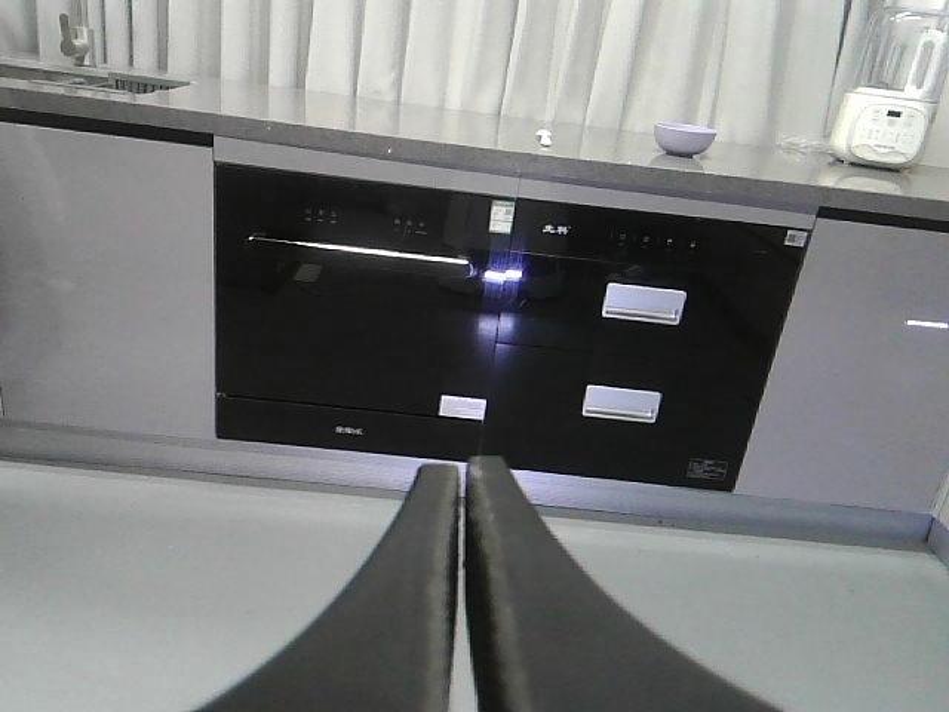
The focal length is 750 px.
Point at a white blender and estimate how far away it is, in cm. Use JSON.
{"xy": [887, 111], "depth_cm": 170.7}
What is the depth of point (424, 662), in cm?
6.7
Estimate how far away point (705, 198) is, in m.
1.445
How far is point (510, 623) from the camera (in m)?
0.074
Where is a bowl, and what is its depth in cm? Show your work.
Location: (679, 140)
Edge pixels: (655, 137), (711, 143)
Span in the image = sqrt((711 - 655)^2 + (143 - 137)^2) = 56 px
Actual span: about 11.9 cm
Distance = focal length * actual span / span in the image = 750 * 11.9 / 56 = 159.4 cm
